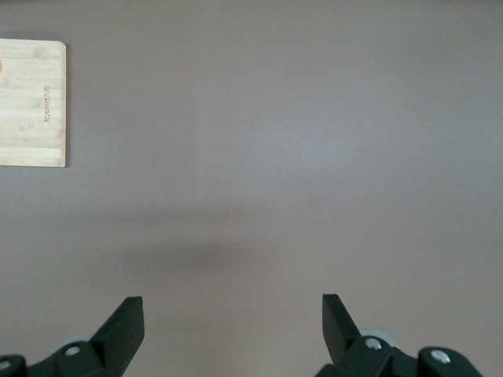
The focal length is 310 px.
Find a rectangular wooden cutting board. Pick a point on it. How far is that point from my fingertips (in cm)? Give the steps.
Where the fingertips would meet: pixel (233, 300), depth ≈ 16.4 cm
Rectangular wooden cutting board: pixel (32, 64), depth ≈ 57.8 cm
Forward = object depth − fingertip depth = 57.8 − 16.4 = 41.4 cm
Right of the fingertips ≈ -41.3 cm
Down from the fingertips ≈ -30.0 cm
Total distance = √(forward² + right² + down²) = √(41.4² + (-41.3)² + (-30.0)²) = 65.7 cm
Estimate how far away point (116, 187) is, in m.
0.600
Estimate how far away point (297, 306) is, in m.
0.608
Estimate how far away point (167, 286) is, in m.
0.609
